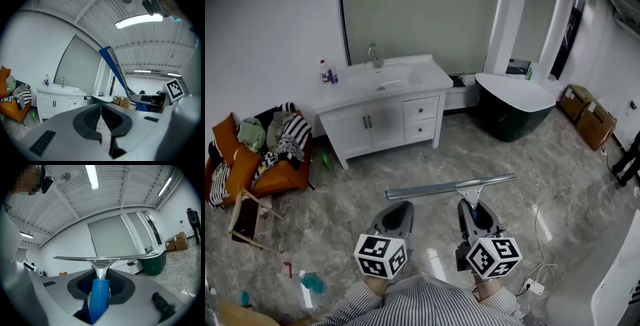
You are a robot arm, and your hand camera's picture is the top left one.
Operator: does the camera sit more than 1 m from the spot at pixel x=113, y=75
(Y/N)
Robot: Y.
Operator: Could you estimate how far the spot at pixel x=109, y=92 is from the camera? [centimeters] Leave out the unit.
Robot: 288.3
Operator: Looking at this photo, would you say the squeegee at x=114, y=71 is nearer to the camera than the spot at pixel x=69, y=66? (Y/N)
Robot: Y.
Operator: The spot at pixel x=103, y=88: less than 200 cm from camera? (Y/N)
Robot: N.
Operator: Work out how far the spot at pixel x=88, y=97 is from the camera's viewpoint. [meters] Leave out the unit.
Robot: 1.941
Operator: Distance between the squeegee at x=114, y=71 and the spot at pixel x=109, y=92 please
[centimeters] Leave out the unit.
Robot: 292.7
